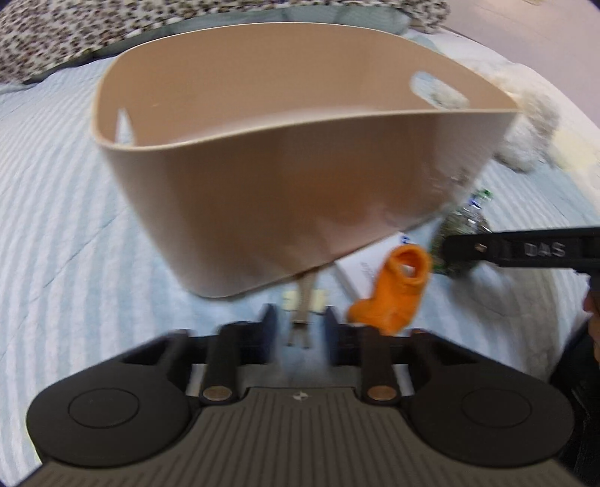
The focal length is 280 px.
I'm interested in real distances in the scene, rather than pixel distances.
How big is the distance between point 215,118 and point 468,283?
273 mm

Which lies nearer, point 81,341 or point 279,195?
point 279,195

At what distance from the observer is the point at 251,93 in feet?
0.820

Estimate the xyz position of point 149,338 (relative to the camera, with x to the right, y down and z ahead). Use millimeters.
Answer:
(-87, 54, 138)

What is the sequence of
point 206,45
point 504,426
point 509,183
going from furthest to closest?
point 509,183
point 206,45
point 504,426

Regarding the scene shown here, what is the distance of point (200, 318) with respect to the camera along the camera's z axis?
15.1 cm

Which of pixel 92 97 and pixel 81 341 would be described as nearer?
pixel 81 341

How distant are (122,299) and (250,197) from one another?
119 mm

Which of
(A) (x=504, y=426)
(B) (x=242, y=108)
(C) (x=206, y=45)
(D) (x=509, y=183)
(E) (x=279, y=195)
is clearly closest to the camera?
(A) (x=504, y=426)

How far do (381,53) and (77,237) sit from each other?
14.03 inches

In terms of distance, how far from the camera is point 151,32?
44.4 cm

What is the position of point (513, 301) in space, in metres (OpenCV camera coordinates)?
(0.185, 0.050, 0.187)

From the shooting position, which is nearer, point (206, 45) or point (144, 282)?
point (144, 282)

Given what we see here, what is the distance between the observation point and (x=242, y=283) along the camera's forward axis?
0.149 m

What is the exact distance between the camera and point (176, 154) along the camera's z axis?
0.069 meters

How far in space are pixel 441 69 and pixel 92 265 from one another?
1.179ft

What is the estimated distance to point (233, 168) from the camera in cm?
8.1

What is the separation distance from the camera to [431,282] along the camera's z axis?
0.187 m

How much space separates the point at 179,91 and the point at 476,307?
310mm

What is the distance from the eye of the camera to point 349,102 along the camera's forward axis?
0.308m

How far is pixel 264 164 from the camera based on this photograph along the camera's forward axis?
84 mm

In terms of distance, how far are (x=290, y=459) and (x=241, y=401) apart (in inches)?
0.82

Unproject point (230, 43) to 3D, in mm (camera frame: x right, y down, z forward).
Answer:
(-63, -182, 200)
